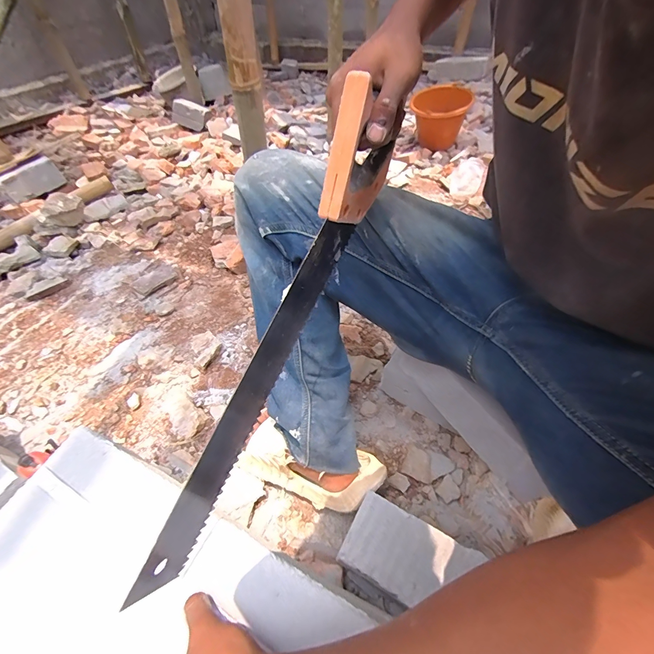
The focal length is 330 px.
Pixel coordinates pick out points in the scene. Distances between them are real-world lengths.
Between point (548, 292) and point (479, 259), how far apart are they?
0.087 metres

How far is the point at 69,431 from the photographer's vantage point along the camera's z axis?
2.052 ft

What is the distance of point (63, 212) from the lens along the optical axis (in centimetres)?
107.4

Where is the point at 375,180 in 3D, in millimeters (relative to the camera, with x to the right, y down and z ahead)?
(50, -153, 349)

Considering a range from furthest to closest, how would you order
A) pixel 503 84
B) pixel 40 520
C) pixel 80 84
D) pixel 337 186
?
pixel 80 84 → pixel 40 520 → pixel 337 186 → pixel 503 84

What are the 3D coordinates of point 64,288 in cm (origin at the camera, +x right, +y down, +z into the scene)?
(-71.5, -10.4, 91.2)

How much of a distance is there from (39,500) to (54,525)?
3.3 cm

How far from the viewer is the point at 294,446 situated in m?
0.502

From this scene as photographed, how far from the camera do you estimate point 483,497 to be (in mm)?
578

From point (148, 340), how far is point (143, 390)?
0.137 m

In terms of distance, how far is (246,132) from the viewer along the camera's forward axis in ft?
2.267

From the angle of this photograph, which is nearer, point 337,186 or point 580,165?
point 580,165

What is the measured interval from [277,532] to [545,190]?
549mm

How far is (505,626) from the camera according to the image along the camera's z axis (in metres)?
0.153

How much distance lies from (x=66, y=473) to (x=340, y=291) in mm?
381

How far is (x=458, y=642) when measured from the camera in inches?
6.34

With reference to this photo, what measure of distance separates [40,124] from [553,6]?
226.8cm

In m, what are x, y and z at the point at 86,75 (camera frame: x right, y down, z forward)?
(-1.389, -1.454, 1.938)

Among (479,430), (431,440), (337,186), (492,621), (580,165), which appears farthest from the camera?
(431,440)

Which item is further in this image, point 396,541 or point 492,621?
point 396,541

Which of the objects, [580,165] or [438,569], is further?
[438,569]

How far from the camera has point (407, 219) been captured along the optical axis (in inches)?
15.36

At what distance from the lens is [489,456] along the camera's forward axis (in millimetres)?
511
